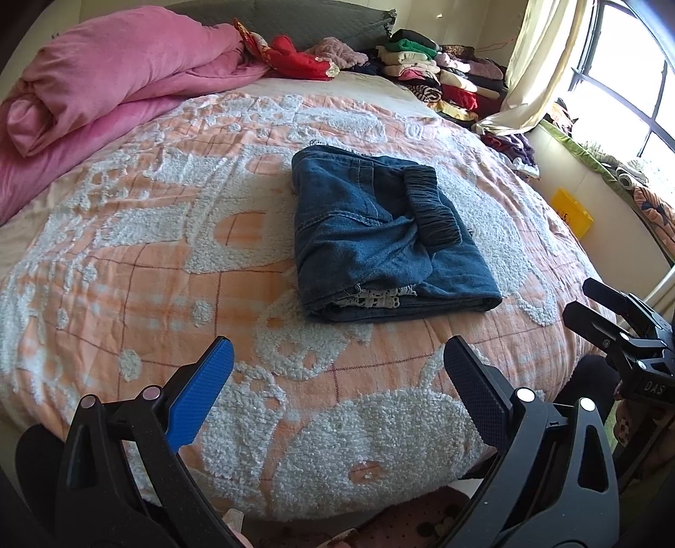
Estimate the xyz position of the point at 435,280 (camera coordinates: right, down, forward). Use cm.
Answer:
(8.3, 0.9, 20.8)

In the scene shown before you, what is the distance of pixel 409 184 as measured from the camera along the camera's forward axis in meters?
0.22

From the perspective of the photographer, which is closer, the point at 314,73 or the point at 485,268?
the point at 485,268

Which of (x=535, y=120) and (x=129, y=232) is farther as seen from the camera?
(x=535, y=120)

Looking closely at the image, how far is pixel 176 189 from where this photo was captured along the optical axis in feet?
0.80

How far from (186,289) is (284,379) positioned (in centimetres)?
9.7

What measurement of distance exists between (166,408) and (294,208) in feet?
0.72

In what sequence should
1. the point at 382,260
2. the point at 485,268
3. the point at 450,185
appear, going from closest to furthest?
the point at 382,260
the point at 485,268
the point at 450,185

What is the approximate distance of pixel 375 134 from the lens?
1.442 ft

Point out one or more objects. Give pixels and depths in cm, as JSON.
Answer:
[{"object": "bedspread", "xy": [127, 261], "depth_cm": 16.9}]

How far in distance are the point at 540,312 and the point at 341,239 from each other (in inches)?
10.00

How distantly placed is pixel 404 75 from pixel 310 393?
1824 mm

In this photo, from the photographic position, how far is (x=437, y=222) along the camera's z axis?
0.19 m

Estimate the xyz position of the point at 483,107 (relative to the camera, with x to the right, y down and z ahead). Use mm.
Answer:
(1045, -1154, 1365)

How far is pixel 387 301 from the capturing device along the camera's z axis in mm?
186

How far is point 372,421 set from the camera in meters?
0.15

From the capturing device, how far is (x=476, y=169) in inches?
18.11

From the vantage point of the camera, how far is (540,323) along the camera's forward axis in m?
0.22
